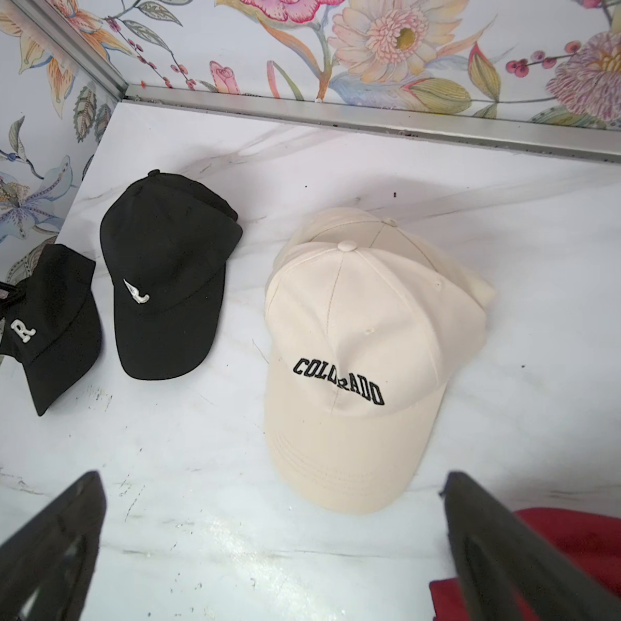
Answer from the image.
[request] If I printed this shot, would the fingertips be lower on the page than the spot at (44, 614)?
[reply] No
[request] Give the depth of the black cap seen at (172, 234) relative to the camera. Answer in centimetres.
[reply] Around 37.8 cm
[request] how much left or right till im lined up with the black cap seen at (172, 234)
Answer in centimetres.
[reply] 11.2 cm to the left
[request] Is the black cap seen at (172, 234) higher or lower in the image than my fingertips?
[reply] Higher
